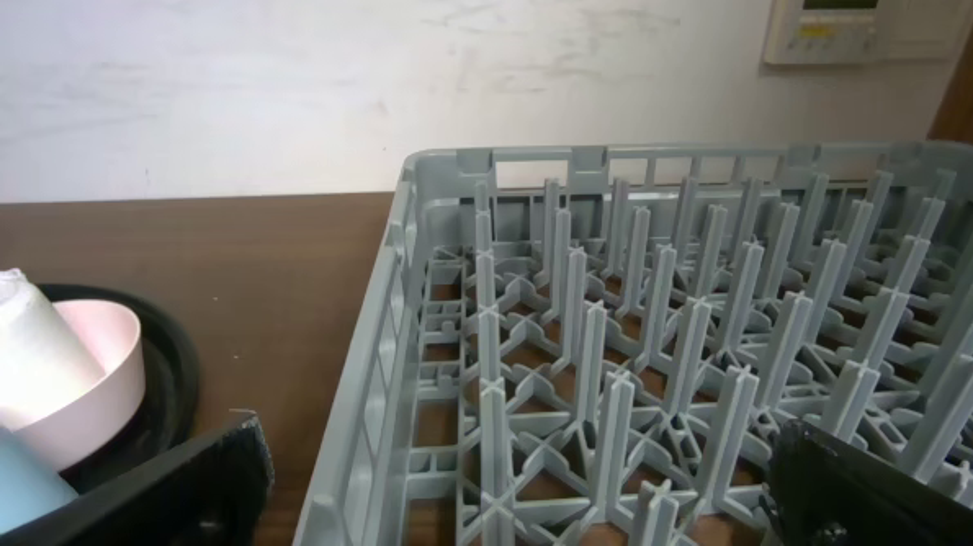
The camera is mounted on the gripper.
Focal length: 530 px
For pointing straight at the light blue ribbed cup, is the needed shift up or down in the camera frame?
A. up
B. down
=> B
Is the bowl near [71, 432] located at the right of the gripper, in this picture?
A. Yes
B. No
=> B
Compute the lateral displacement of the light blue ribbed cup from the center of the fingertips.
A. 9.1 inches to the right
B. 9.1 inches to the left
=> B
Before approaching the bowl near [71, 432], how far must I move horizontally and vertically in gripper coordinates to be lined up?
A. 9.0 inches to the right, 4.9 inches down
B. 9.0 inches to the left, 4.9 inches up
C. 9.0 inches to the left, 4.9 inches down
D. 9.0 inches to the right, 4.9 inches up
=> C
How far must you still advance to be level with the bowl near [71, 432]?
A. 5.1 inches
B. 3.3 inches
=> A
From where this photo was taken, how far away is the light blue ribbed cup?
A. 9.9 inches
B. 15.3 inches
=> A
